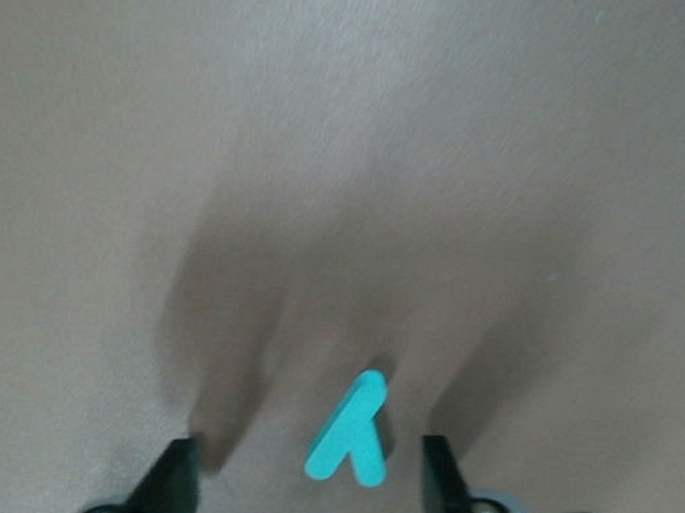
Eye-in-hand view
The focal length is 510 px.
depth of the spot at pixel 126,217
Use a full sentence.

The distance from the camera to the spot at pixel 126,217 is 0.144 m.

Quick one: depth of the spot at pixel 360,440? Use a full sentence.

Judging by eye, the spot at pixel 360,440 is 0.146 m from the camera.

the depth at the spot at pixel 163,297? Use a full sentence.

The image puts the spot at pixel 163,297 at a depth of 0.147 m.

